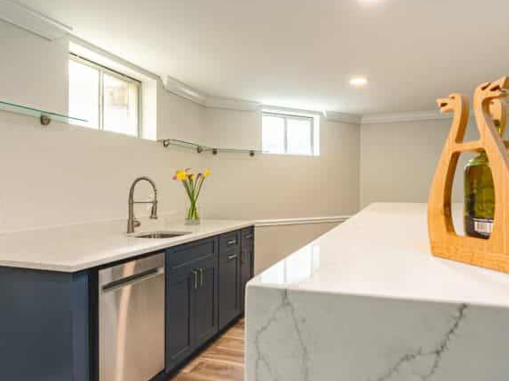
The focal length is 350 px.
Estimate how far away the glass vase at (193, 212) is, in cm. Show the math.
Opposite edges: (192, 203), (192, 225)
Real size ~ 20.1 cm
Apparent size = 225 - 203 = 22 px
Depth = focal length * real size / apparent size = 350 * 20.1 / 22 = 319.8 cm
